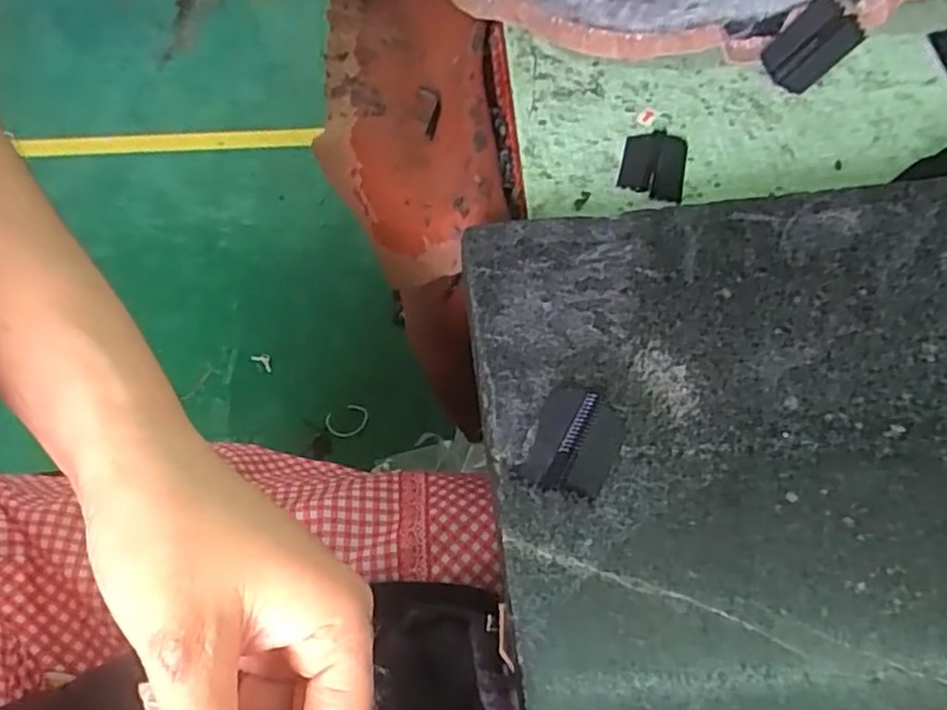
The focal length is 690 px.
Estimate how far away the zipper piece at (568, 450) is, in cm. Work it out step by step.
Edge pixels: (592, 388), (543, 492)
Actual size ≈ 3.8 cm
Size in the image = √((592 - 543)² + (492 - 388)²) = 115 px
Distance from the camera = focal length × actual size / size in the image = 690 × 3.8 / 115 = 22.8 cm
